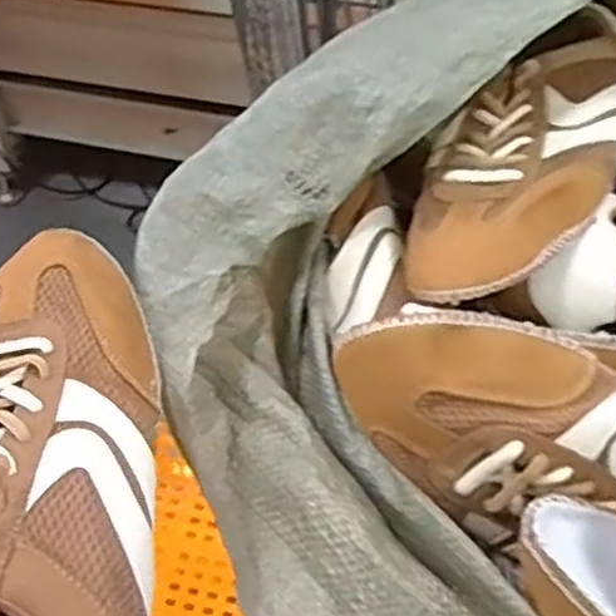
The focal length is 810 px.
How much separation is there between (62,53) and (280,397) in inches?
62.01

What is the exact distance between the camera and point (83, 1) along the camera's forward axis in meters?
1.597

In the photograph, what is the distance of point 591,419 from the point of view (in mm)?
344

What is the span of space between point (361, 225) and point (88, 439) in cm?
21.5

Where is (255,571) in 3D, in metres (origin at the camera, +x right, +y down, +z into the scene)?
(-0.024, 0.114, 0.355)

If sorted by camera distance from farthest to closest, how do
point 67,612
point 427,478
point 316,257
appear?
point 316,257, point 427,478, point 67,612

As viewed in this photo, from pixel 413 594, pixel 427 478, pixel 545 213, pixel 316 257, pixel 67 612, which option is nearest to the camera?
pixel 67 612

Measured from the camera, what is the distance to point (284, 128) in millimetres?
468

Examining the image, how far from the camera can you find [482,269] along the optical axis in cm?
41.0

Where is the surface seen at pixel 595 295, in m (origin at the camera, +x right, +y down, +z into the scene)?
(0.145, -0.007, 0.429)

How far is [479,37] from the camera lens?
0.432 m

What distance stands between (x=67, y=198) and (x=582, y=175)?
1.820 meters

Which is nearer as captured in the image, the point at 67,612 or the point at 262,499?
the point at 67,612

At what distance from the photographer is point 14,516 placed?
29.4 centimetres

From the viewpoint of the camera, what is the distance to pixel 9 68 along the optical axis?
177.0cm

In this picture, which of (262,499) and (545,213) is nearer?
(262,499)

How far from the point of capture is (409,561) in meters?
0.342

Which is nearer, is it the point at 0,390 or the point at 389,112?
the point at 0,390

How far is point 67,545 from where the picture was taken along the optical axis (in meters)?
0.295

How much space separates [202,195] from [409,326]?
0.545 feet

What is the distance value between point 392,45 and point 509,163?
9.1 cm

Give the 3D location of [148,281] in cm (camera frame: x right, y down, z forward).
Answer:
(-8.2, -1.4, 40.8)

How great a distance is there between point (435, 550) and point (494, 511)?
3.3cm
